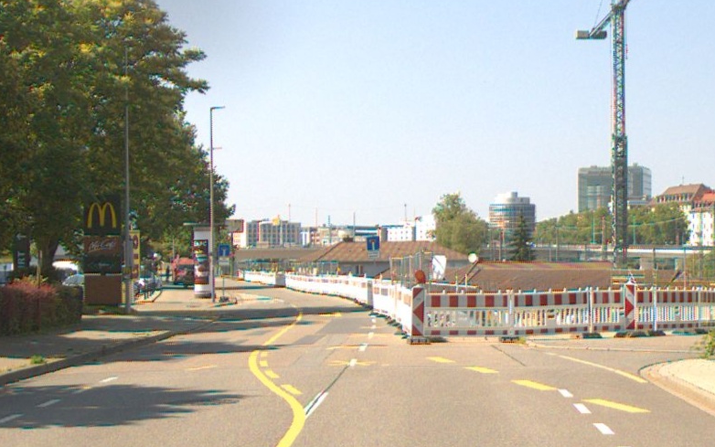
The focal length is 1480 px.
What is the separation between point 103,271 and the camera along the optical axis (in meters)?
59.9

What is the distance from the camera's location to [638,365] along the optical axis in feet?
75.8

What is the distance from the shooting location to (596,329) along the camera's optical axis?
3385 centimetres

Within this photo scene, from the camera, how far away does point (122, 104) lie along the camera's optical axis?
57791 mm

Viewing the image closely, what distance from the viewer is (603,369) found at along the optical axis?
2224 centimetres

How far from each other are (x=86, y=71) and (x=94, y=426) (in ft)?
119

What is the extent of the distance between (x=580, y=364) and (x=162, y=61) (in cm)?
4164

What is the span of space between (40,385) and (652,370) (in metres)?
9.07

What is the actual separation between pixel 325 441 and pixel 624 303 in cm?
2132

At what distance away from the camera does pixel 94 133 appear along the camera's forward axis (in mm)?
57719

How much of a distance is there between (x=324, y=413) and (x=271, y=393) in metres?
2.69

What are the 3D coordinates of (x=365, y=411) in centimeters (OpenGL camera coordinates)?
(9, -200, -1638)

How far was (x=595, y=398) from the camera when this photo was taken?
58.2 feet

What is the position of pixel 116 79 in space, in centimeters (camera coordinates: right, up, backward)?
(-916, 522, -5712)

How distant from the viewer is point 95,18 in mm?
58277

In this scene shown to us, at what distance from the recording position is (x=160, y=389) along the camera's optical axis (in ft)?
66.7

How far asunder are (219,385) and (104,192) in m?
38.8

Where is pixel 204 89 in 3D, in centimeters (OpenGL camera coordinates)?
(-641, 539, -6277)
